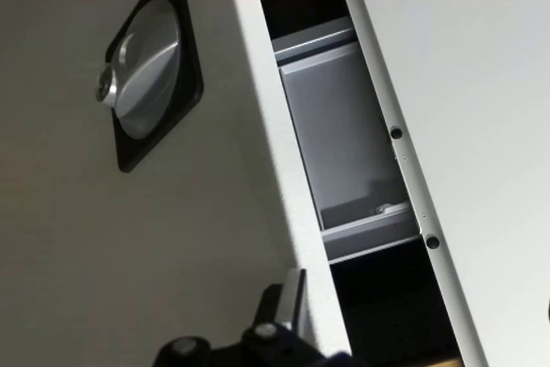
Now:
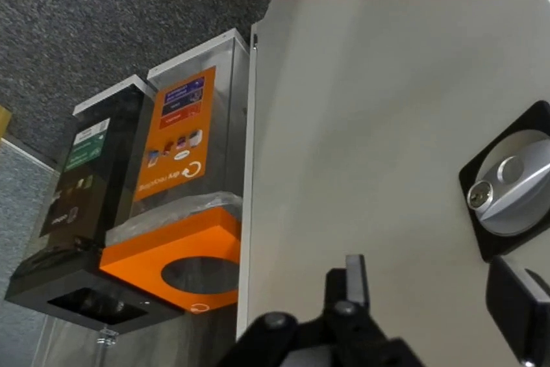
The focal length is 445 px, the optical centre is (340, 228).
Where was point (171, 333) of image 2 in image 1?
out of view
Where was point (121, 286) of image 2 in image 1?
out of view
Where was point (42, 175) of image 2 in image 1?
out of view
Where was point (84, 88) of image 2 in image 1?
out of view
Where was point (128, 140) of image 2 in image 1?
out of view
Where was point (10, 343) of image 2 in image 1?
out of view
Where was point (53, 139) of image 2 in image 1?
out of view
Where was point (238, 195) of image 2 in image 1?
out of view
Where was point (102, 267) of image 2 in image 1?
out of view
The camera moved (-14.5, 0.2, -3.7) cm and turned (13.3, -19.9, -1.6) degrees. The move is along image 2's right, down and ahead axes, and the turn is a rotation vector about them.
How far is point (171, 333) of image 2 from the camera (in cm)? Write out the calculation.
Match in image 1: out of view, so can't triangulate
Depth by eye ≈ 120.8 cm
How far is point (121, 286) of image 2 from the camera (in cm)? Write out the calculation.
Match in image 1: out of view, so can't triangulate
Depth by eye ≈ 104.2 cm
